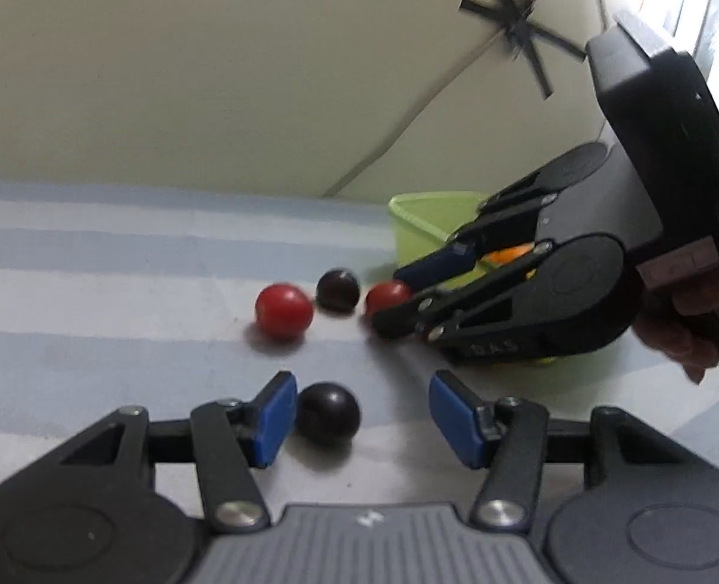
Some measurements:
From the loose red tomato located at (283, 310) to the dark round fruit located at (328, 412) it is 7.2 cm.
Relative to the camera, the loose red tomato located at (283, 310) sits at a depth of 22.0 cm.
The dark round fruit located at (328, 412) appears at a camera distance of 16.4 cm.
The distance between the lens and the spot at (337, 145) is 46.0 cm.
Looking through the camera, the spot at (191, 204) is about 36.6 cm away.
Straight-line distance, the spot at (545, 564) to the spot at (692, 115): 11.1 cm.
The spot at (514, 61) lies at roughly 48.1 cm from the camera.
